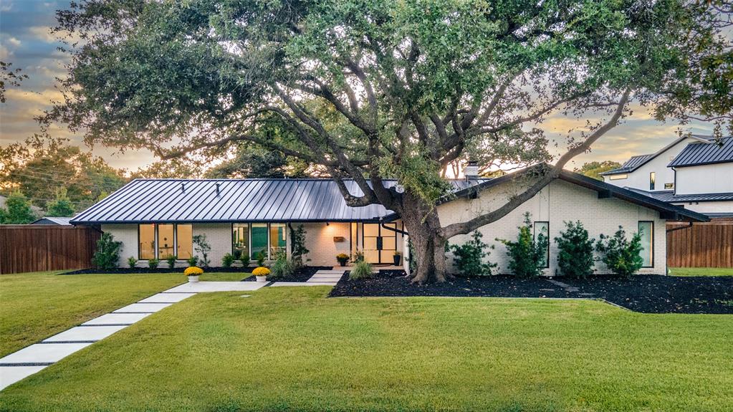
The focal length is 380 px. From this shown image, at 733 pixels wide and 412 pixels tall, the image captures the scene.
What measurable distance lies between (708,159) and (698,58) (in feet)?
56.6

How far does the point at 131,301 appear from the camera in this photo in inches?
368

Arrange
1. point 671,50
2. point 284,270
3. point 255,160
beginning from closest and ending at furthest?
point 671,50, point 284,270, point 255,160

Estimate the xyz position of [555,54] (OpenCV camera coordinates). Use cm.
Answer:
(360, -289, 727)

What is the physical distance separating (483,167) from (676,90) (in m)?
13.9

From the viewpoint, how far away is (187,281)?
12594 mm

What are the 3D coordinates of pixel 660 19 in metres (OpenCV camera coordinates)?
(6.02, -3.81, 7.80)

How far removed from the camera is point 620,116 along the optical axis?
30.8ft

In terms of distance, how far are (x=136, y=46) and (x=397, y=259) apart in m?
11.5

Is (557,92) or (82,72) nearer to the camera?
(82,72)

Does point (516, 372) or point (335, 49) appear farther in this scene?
point (335, 49)

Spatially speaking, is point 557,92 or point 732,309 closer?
point 732,309

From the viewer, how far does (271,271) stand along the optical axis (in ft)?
43.8

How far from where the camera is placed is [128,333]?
21.6ft

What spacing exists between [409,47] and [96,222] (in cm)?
1408

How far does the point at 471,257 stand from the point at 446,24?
7.75 metres

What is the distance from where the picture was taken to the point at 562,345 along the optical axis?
222 inches

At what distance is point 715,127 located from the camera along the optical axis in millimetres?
9016

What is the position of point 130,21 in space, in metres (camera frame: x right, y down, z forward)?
(-5.15, -4.03, 8.34)

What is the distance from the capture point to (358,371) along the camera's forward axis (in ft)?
15.5

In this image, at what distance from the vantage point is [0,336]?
256 inches

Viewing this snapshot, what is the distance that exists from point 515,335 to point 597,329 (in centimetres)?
153

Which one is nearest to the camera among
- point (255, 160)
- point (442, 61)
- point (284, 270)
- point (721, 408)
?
point (721, 408)
